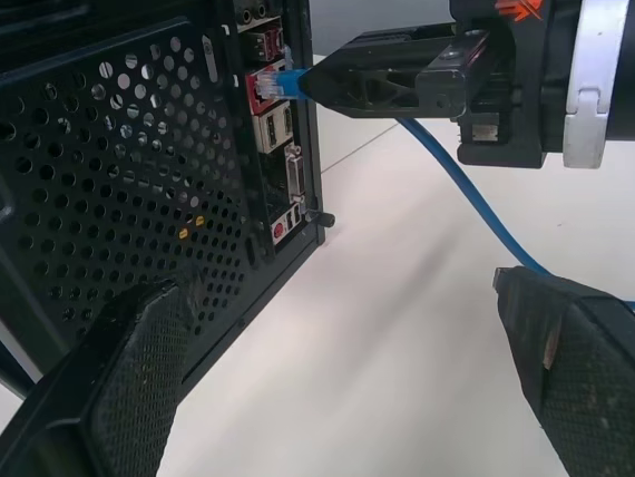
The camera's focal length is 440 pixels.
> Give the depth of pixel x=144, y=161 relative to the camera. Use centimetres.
About 16.4 centimetres
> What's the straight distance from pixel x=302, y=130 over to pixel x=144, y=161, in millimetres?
About 115 millimetres
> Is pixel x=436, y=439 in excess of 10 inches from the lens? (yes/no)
No
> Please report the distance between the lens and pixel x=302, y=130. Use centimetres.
About 25.8 centimetres
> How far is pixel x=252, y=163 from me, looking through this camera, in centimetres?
About 22.2 centimetres
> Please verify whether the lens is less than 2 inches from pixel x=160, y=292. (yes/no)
No
